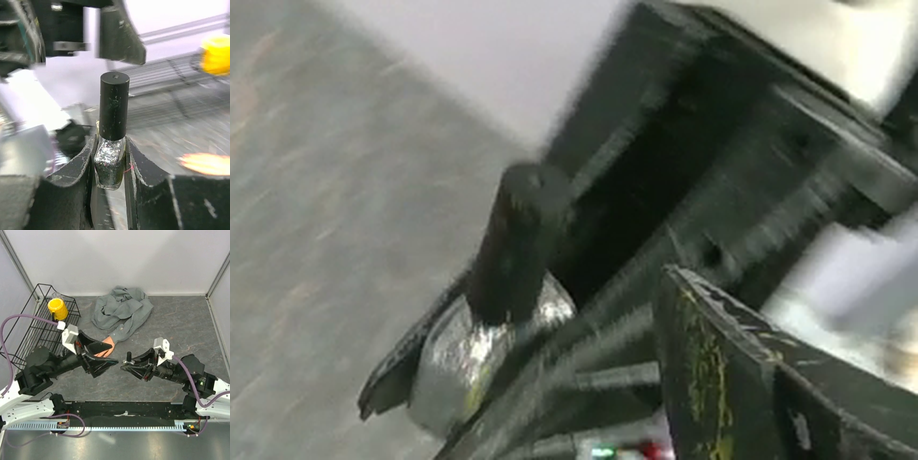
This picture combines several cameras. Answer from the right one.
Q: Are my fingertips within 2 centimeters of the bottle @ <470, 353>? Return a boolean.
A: false
